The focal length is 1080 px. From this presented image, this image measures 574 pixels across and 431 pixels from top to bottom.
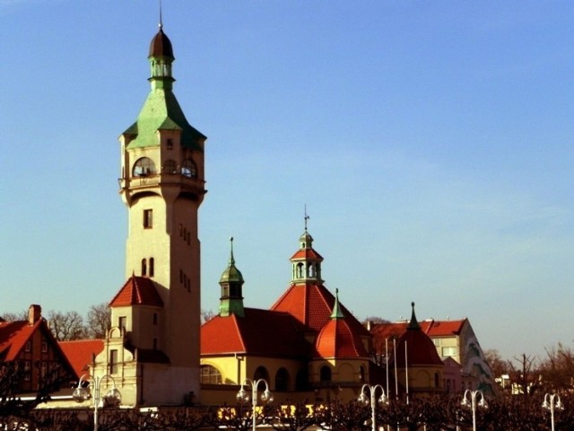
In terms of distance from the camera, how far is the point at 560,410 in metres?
71.9

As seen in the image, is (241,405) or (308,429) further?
(308,429)

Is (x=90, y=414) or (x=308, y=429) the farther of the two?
(x=308, y=429)

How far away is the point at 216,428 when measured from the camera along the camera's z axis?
63.5m

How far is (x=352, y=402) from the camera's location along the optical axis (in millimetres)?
70875

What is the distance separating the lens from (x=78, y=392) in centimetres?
3847

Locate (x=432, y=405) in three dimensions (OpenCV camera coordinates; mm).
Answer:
(9761, 12704, 72188)

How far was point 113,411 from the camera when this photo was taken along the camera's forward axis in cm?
6594

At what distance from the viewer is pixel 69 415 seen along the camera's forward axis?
60719 mm

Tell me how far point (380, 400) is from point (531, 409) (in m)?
19.3

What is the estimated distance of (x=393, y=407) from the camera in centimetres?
7131

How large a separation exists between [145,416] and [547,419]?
2676cm

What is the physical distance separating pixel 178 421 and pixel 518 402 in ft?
84.8

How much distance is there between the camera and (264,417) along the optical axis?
218 feet

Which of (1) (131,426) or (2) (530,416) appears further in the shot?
(2) (530,416)

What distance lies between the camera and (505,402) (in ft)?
240

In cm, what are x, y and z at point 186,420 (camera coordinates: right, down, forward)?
(-577, 1182, 6219)

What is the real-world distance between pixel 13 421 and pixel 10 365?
18163 mm

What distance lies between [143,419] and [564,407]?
3077cm

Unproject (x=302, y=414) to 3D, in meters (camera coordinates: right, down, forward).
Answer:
(0.97, 12.27, 66.56)

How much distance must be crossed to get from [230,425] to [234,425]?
0.42m
